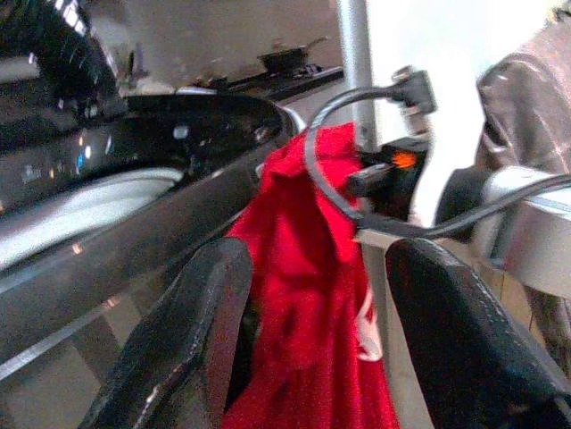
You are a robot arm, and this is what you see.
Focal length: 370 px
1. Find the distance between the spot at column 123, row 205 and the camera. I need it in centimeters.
64.0 cm, roughly.
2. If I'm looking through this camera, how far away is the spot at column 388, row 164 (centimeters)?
Its depth is about 22.6 cm.
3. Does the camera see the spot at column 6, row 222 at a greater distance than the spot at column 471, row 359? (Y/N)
Y
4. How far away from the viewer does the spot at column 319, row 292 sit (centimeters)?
Estimated at 24.8 cm.
